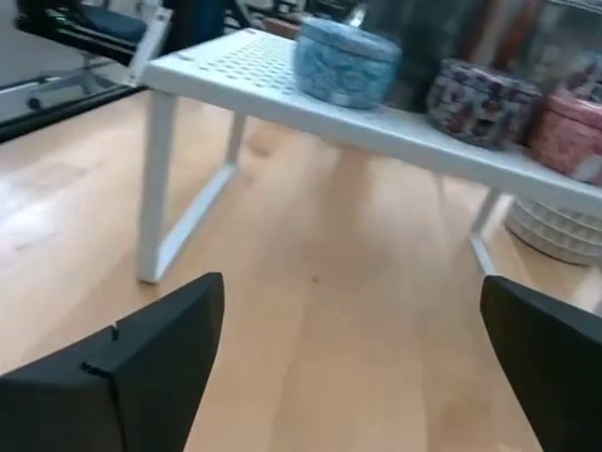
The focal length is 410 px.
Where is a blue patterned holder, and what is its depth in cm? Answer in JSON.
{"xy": [344, 58], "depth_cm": 21.9}
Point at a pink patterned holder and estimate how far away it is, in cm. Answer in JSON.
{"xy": [590, 138], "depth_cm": 22.4}
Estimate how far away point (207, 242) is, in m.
0.352
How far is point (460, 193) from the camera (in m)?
0.597
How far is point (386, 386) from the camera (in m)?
0.274
